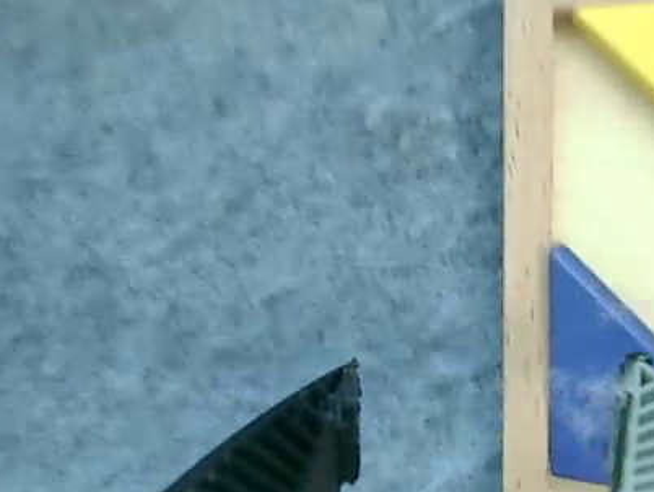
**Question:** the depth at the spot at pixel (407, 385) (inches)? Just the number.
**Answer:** 6.2

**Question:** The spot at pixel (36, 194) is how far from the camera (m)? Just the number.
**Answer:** 0.178

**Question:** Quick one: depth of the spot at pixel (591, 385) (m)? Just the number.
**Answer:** 0.141

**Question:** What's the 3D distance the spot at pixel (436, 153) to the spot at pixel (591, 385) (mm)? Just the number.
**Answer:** 58

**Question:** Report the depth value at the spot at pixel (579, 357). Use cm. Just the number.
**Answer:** 14.1

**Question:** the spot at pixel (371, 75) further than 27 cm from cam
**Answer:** No

